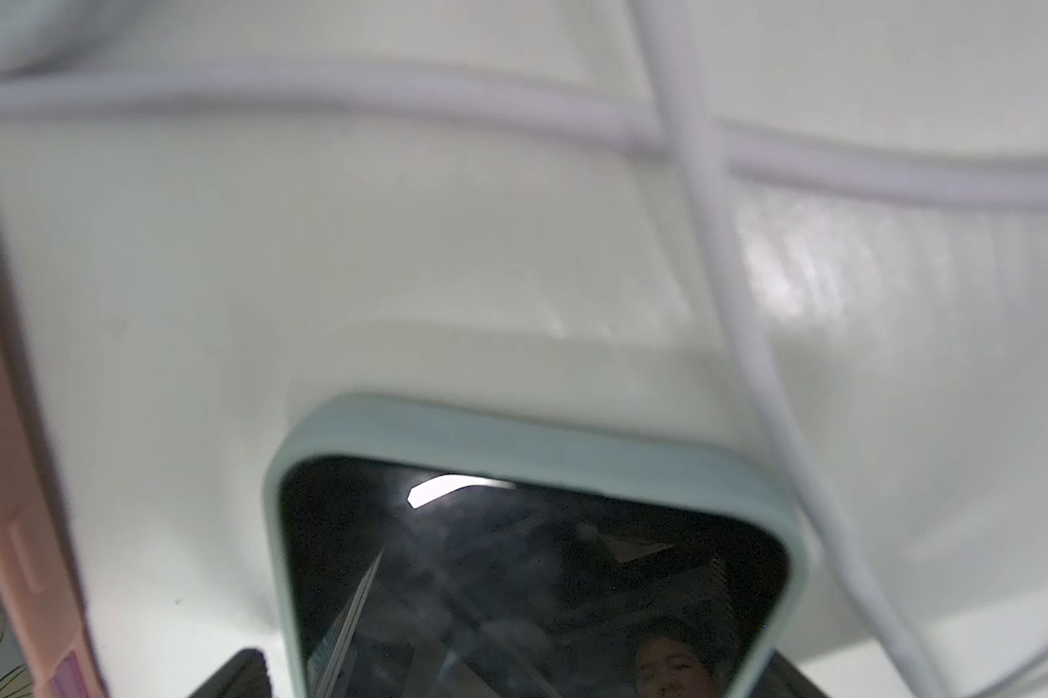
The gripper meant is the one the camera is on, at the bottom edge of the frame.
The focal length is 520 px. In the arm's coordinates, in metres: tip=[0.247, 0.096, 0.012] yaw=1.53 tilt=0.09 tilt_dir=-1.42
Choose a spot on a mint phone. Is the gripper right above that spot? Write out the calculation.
Mint phone: at (521, 606)
Spot straight below the gripper: (509, 676)
Gap right in the image ≈ 0.002 m
Gap up in the image ≈ 0.026 m
Image right, in the arm's axes = (cos(yaw), sin(yaw)) = (cos(1.53), sin(1.53)) = (0.041, 0.999)
Image up, in the arm's axes = (-sin(yaw), cos(yaw)) = (-0.999, 0.041)
Move = gap right · image right + gap up · image up = 0.002 · (0.041, 0.999) + 0.026 · (-0.999, 0.041) = (-0.026, 0.003) m
New position = tip + move = (0.247, 0.096) + (-0.026, 0.003) = (0.221, 0.099) m
Distance to move = √((-0.026)² + 0.003²) = 0.026 m
Lined up (within 0.02 m)? 0.026 ≥ 0.02, so no
